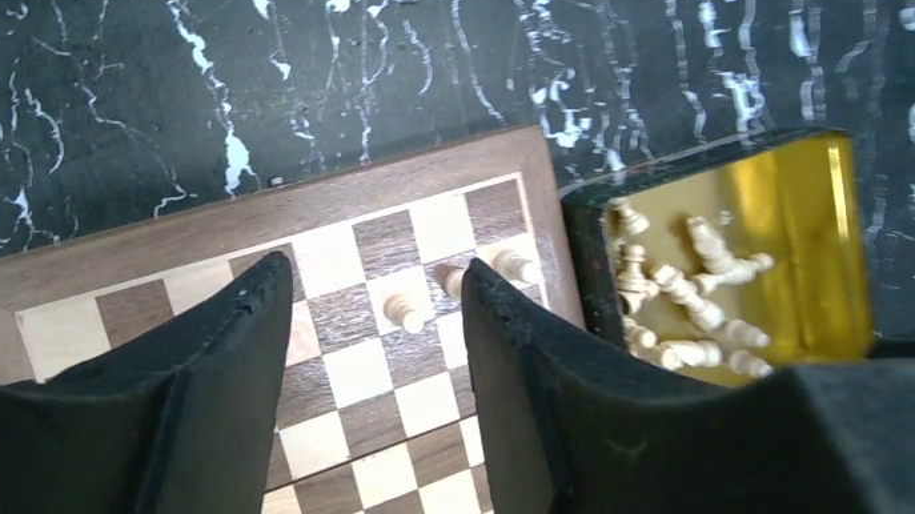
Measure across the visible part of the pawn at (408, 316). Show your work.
Physical size: about 2.4 cm
Edges: (389, 297), (422, 330)
Size in the image = sqrt((422 - 389)^2 + (330 - 297)^2) = 47 px
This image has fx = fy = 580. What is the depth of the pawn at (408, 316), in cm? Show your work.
Depth = focal length * physical size / size in the image = 580 * 2.4 / 47 = 29.6 cm
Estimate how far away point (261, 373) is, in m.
0.110
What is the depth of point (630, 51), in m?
0.346
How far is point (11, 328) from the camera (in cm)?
25.2
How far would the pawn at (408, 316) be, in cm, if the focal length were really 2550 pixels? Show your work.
Depth = focal length * physical size / size in the image = 2550 * 2.4 / 47 = 130.2 cm
